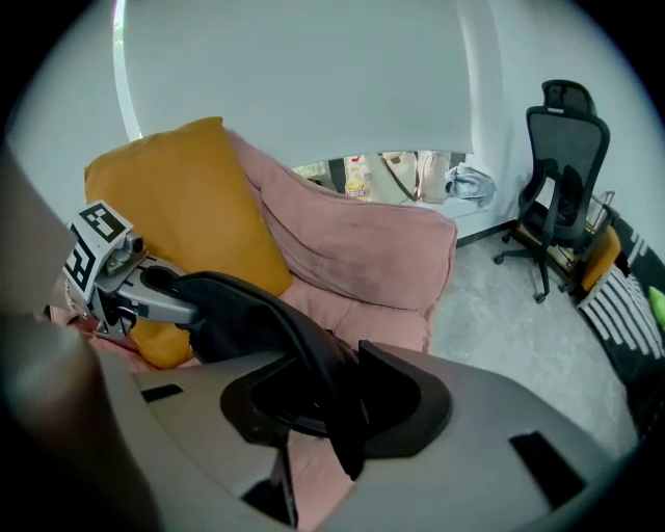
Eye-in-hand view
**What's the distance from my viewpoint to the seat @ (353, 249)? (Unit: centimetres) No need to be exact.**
25

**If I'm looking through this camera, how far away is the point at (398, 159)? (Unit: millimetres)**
694

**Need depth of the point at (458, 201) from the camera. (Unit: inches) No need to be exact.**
28

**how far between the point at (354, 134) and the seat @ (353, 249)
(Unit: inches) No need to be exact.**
26

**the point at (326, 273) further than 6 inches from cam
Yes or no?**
yes

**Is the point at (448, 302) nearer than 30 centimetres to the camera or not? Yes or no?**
no

